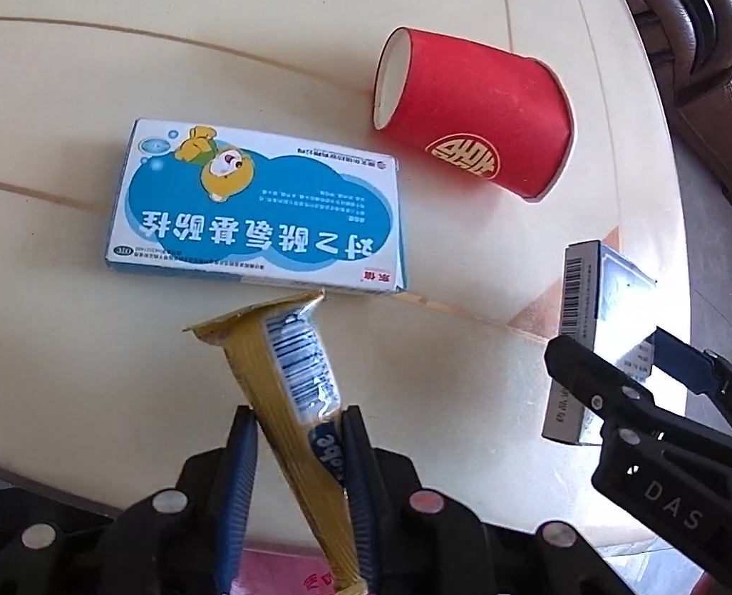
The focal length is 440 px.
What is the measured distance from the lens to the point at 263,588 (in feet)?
1.33

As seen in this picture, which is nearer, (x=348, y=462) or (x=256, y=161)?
(x=348, y=462)

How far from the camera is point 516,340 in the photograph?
219 mm

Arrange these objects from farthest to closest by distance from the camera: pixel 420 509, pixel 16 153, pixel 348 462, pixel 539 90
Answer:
pixel 539 90
pixel 16 153
pixel 348 462
pixel 420 509

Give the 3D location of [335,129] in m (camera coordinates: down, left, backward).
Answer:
(-0.081, 0.013, -0.201)

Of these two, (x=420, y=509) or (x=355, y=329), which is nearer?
(x=420, y=509)

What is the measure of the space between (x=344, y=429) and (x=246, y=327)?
3.6 centimetres

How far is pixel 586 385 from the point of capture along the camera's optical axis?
14.4cm

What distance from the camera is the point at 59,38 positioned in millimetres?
157

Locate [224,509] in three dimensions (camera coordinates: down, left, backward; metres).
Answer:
(0.039, 0.025, -0.071)

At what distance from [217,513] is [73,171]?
0.16 metres

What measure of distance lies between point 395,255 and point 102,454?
5.56 inches

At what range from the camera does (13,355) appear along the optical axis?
0.13m

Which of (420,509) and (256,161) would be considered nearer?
(420,509)

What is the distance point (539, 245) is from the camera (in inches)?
9.29

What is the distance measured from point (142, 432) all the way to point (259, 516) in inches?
2.32

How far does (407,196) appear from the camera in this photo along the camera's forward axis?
8.21 inches

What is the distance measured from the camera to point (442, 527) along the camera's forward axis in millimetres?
69

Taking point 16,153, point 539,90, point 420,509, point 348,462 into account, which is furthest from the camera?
point 539,90

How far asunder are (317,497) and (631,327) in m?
0.16

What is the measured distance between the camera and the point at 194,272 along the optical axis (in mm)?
151

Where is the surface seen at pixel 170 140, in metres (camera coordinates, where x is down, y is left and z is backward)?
(-0.062, 0.074, -0.150)

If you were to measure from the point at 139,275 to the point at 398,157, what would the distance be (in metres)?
0.13
